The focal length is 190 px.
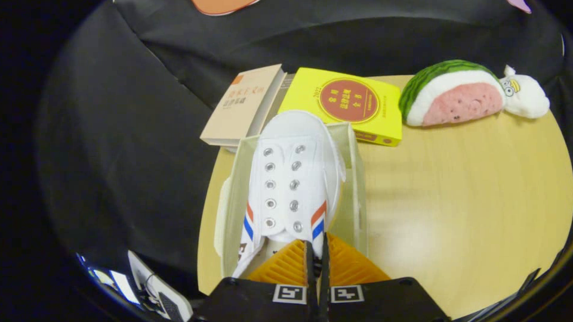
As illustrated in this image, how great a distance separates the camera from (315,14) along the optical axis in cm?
32.6

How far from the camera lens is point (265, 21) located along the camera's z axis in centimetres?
37.2

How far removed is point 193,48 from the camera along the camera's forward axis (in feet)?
1.558

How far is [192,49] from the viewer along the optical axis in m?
0.479

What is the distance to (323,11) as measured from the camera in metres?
0.313

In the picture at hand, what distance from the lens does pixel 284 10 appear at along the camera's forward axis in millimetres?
333
